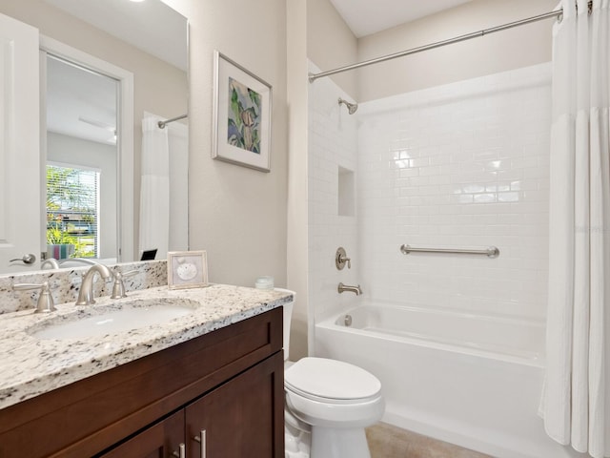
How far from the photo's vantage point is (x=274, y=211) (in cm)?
196

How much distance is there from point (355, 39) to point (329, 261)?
6.28 feet

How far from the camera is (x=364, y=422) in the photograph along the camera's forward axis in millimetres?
1308

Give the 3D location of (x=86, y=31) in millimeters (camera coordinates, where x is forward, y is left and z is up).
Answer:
(1045, 692, 626)

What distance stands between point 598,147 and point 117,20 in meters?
1.96

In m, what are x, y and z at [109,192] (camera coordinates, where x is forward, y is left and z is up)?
(1.11, 0.66, 0.12)

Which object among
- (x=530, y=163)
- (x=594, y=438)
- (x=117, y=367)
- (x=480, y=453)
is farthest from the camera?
(x=530, y=163)

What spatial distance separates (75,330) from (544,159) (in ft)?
8.53

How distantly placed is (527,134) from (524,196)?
0.41m

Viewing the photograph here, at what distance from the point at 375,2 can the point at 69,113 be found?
7.29ft

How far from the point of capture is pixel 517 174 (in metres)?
2.23

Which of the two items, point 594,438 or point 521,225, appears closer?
point 594,438

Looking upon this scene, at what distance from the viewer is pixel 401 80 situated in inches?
104

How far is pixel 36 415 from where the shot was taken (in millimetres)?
492

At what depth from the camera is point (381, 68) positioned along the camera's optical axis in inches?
106

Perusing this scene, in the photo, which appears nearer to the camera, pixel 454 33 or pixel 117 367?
pixel 117 367

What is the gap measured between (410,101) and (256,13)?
1.35 metres

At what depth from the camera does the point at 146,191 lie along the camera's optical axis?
1.24 metres

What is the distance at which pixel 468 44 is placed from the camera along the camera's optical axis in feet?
7.89

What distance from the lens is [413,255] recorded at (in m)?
2.57

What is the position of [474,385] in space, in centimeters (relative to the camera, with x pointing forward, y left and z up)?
(167, -85, -79)

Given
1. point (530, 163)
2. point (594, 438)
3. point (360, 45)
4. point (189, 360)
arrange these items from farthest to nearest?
point (360, 45), point (530, 163), point (594, 438), point (189, 360)

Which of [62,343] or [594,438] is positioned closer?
[62,343]
